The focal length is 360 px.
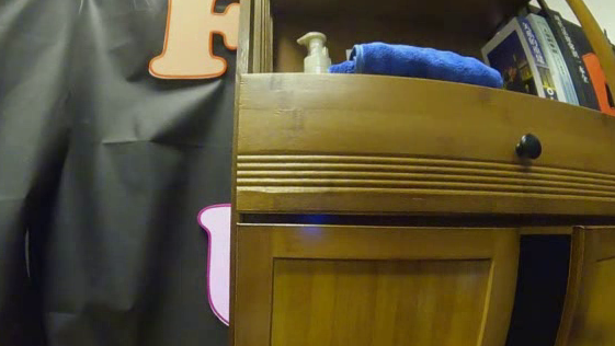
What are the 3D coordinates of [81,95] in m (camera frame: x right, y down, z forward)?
(-0.442, -0.196, 0.588)

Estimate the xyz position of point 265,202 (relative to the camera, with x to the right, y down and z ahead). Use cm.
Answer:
(-3.3, 2.6, 27.8)

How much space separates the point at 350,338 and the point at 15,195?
50.5 cm

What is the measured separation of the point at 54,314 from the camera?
0.434m

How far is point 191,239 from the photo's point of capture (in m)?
0.612

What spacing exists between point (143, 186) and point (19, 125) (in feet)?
0.870

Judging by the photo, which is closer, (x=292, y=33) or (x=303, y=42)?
(x=303, y=42)

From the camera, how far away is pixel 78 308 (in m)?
0.466

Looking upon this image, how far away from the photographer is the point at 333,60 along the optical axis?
0.710m

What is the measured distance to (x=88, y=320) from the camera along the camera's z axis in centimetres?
47.0

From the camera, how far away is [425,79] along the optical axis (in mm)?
313

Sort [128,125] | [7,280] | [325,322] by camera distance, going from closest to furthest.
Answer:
[325,322] → [7,280] → [128,125]

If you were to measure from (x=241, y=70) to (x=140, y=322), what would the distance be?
1.734 feet

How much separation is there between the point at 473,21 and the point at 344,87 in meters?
0.603

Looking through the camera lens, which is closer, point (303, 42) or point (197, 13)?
point (303, 42)

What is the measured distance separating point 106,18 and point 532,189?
928mm

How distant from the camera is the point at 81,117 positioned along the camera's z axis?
57.3 centimetres

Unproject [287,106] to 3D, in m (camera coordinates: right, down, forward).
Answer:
(-0.016, -0.066, 0.299)

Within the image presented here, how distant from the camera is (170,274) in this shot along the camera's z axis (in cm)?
58.5

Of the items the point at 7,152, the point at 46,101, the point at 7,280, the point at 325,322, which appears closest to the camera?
the point at 325,322

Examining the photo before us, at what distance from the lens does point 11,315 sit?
0.339 metres

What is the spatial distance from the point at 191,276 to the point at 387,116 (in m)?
0.492

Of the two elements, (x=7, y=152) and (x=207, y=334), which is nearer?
(x=7, y=152)
